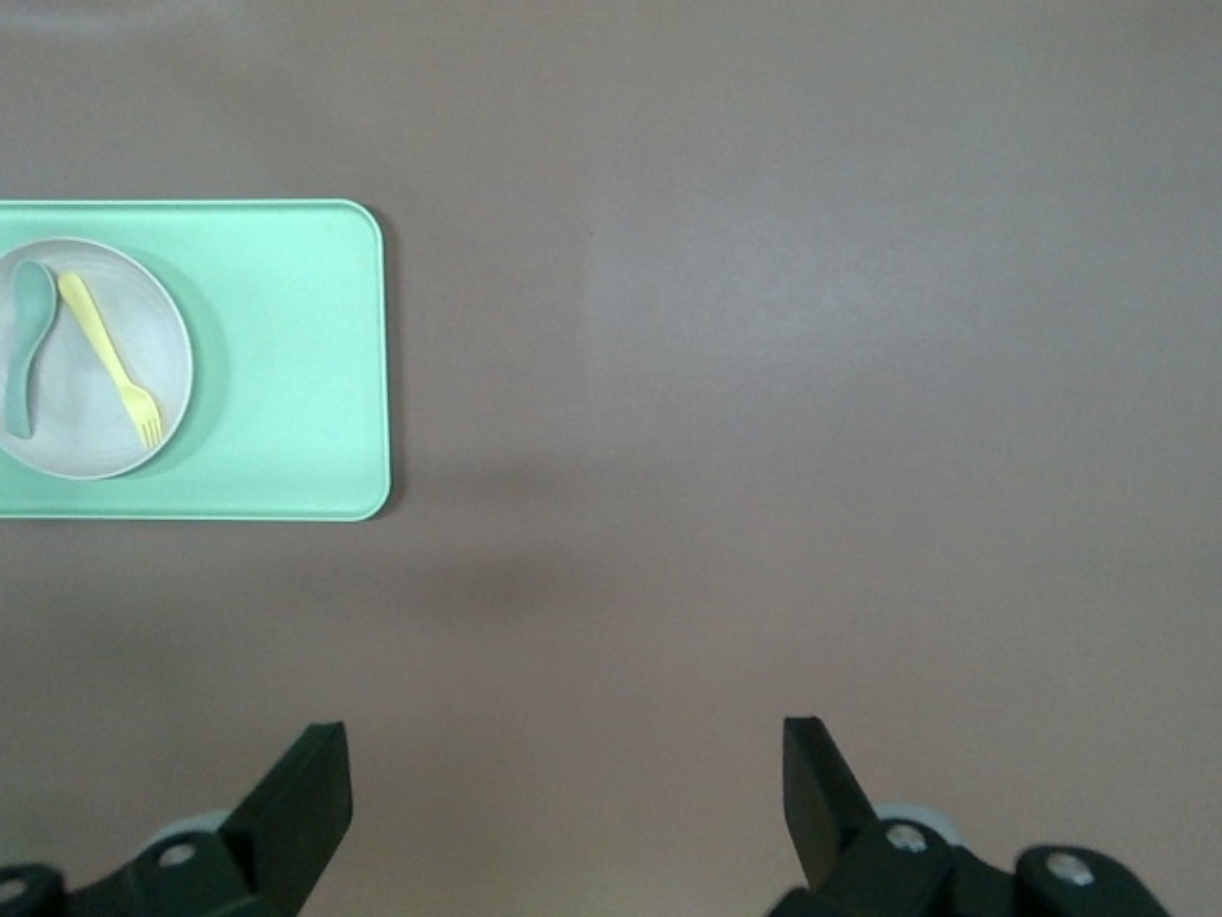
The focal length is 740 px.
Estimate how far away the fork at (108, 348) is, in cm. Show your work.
Physical span ≈ 15.8 cm
Edge pixels: (67, 273), (160, 442)
Span in pixels = √((160 − 67)² + (442 − 273)²) = 193 px
Distance from the camera = focal length × physical span ÷ span in pixels = 740 × 15.8 ÷ 193 = 60.6 cm
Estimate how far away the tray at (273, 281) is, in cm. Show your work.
Physical span ≈ 26.6 cm
Edge pixels: (195, 203), (195, 518)
Span in pixels = 518 − 203 = 315 px
Distance from the camera = focal length × physical span ÷ span in pixels = 740 × 26.6 ÷ 315 = 62.5 cm
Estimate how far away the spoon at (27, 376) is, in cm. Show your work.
Physical span ≈ 14.9 cm
Edge pixels: (23, 438), (37, 263)
Span in pixels = √((37 − 23)² + (438 − 263)²) = 176 px
Distance from the camera = focal length × physical span ÷ span in pixels = 740 × 14.9 ÷ 176 = 62.6 cm
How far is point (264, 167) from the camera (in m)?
0.60
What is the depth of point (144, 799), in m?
0.67
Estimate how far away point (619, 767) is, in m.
0.65
